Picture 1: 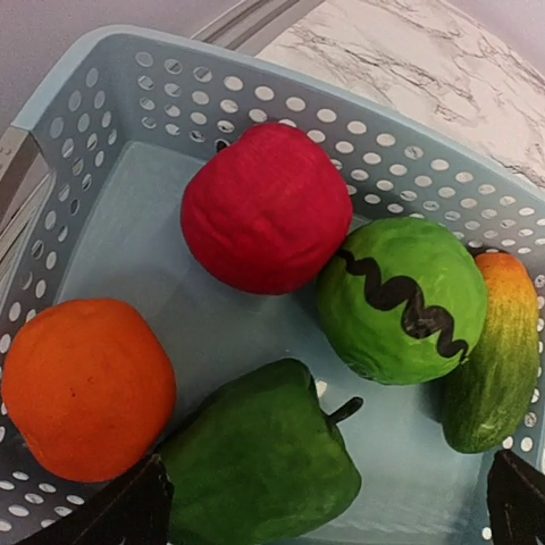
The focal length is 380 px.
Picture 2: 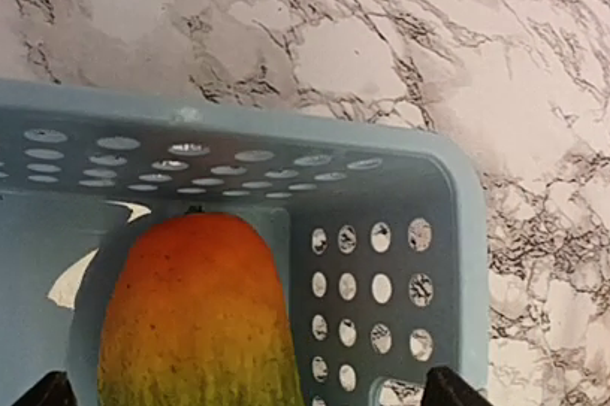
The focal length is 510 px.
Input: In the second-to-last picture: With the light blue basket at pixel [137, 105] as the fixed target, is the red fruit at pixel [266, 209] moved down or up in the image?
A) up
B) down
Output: A
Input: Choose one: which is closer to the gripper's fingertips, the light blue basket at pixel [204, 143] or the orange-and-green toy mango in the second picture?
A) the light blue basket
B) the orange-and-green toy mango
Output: B
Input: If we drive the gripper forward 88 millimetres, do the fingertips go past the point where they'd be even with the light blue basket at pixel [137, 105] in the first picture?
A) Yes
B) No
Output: B
